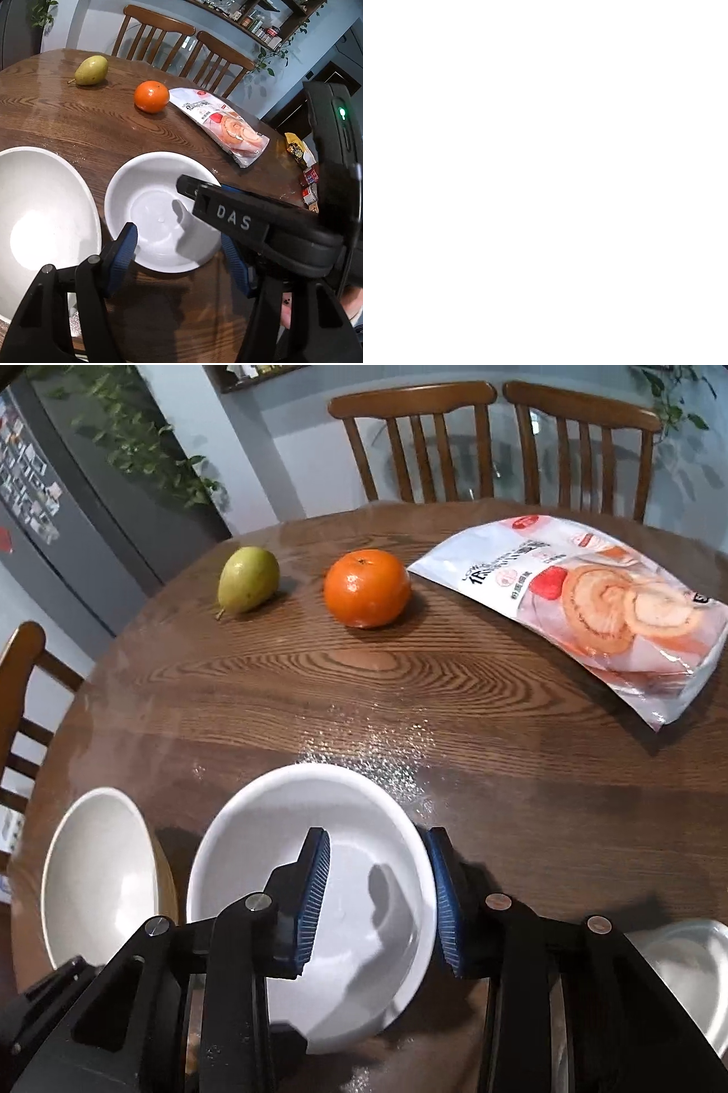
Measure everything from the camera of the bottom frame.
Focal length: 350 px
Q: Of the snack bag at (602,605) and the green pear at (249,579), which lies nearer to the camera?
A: snack bag
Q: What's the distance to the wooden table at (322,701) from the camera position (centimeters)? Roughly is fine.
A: 22
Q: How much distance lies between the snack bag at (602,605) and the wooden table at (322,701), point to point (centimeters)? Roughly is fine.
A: 18
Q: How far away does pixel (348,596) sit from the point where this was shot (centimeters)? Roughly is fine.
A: 21
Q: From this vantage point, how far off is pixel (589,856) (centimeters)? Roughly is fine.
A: 13
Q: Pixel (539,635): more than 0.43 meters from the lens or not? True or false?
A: False.
